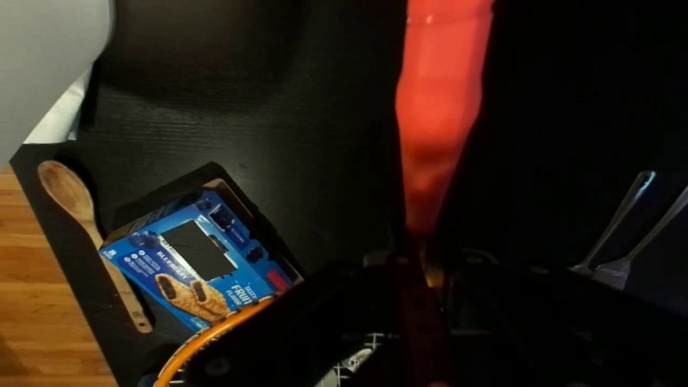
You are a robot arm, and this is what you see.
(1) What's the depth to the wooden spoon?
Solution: about 45.6 cm
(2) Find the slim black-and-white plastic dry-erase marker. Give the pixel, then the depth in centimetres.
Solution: I can't answer that: there isn't a slim black-and-white plastic dry-erase marker in the photo.
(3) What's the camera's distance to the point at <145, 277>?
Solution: about 49.3 cm
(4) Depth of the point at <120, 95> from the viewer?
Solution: about 40.7 cm
